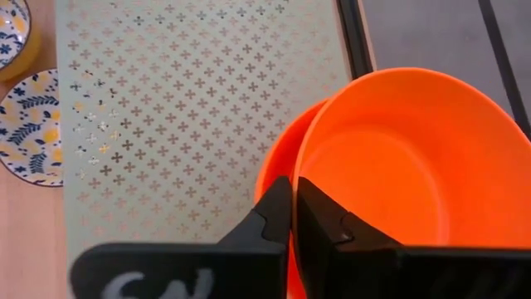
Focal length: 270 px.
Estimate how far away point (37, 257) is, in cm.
29.3
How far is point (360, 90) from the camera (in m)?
0.126
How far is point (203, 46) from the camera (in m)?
0.207
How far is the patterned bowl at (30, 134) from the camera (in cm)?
27.5
